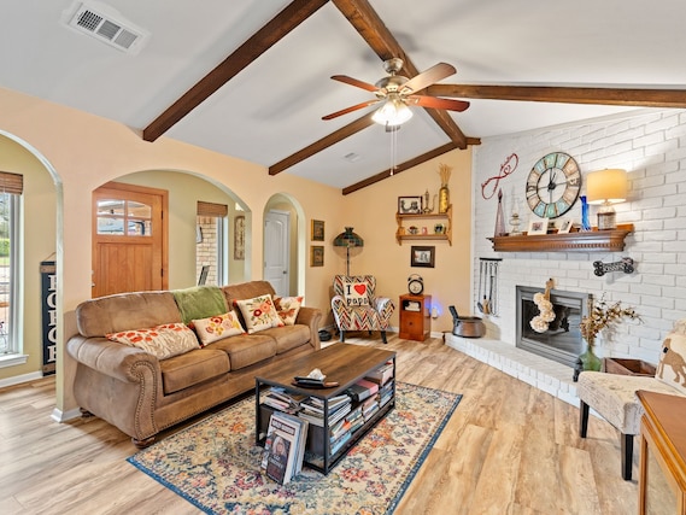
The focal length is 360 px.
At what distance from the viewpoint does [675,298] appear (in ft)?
9.78

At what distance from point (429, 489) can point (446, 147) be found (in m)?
4.49

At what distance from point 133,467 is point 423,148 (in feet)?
16.0

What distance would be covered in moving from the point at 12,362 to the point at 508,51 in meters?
4.98

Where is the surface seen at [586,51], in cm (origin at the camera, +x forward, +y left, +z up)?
(233, -153, 130)

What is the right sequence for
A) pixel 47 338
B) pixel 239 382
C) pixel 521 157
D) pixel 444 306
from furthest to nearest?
pixel 444 306
pixel 521 157
pixel 47 338
pixel 239 382

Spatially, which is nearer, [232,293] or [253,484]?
[253,484]

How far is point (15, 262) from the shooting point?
3.39 meters

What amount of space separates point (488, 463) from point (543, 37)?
266 centimetres

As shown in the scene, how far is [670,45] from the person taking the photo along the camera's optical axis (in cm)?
208

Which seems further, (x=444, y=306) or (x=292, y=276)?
(x=292, y=276)

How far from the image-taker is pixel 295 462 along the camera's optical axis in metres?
2.05

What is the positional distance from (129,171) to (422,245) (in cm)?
413

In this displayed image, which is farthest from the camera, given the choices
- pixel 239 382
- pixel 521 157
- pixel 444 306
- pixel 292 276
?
pixel 292 276

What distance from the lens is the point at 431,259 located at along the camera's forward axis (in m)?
5.63

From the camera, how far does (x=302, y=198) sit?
520 cm

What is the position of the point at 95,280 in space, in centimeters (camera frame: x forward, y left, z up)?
(404, 287, -26)

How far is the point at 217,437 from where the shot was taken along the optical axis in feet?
8.09

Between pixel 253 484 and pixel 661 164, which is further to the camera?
pixel 661 164

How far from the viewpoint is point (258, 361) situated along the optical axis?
3.18m

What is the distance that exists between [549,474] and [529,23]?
2.66 meters

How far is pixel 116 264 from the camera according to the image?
13.9 feet

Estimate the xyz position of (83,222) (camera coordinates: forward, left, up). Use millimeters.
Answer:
(2737, 2041, 275)
